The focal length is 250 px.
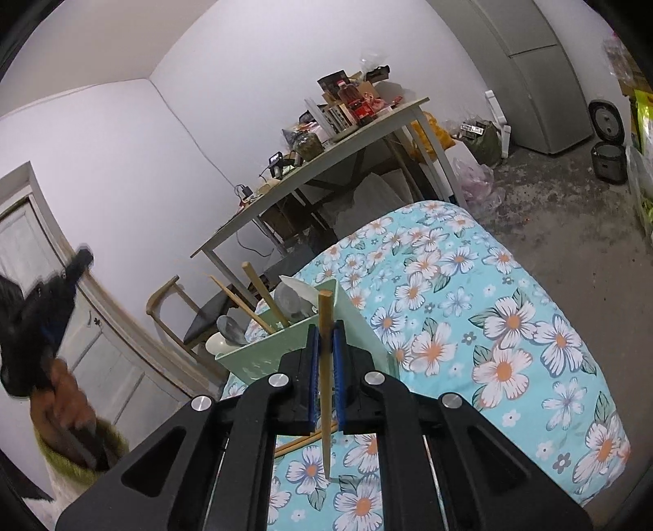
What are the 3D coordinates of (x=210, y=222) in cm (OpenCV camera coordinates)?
(-95.3, -40.0, 194.3)

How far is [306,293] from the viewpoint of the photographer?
8.93 inches

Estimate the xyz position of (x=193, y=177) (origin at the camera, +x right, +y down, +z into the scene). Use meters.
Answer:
(-1.170, -0.833, 1.941)

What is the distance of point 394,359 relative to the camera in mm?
303

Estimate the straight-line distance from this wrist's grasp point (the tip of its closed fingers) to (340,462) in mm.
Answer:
202

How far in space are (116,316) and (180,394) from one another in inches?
27.73

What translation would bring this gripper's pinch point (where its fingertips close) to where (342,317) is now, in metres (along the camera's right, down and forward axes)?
(0.016, 0.008, 0.099)

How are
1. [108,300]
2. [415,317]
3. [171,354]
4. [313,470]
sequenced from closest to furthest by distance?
[313,470], [415,317], [108,300], [171,354]

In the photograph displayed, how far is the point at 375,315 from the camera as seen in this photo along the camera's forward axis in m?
0.386

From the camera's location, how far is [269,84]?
1689mm

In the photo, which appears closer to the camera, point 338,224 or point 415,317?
point 415,317

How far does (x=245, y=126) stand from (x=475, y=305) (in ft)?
7.656

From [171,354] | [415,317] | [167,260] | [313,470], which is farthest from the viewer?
[167,260]

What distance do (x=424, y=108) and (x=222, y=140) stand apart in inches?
72.49

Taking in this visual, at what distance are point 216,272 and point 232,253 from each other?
0.965 ft

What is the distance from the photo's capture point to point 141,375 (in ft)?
4.032

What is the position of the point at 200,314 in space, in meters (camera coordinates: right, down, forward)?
(-0.772, 0.278, 1.430)

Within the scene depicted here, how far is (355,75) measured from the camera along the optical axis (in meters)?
1.548

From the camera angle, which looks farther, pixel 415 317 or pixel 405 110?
pixel 405 110

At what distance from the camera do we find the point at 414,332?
312 millimetres

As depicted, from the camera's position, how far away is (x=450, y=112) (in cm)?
157.5

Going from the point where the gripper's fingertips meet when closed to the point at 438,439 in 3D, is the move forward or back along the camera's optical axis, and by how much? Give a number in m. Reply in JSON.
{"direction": "back", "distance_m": 0.078}

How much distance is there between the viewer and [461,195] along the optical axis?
77.4 cm

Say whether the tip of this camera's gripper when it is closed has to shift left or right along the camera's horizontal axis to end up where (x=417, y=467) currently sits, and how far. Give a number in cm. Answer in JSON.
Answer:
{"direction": "right", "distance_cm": 1.8}

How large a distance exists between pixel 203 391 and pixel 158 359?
372mm

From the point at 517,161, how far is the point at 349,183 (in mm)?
1333

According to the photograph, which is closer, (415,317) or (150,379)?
(415,317)
